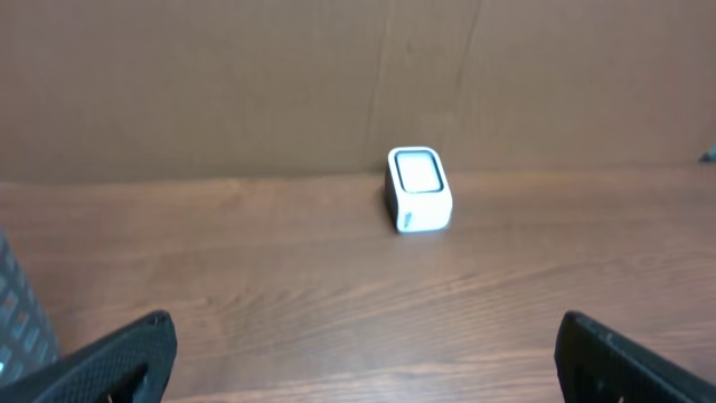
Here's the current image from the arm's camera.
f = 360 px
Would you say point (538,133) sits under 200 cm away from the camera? yes
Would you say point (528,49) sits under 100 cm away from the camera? yes
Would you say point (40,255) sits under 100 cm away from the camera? yes
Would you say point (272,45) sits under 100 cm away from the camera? yes
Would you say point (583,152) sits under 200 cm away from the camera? yes
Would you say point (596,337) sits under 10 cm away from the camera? yes
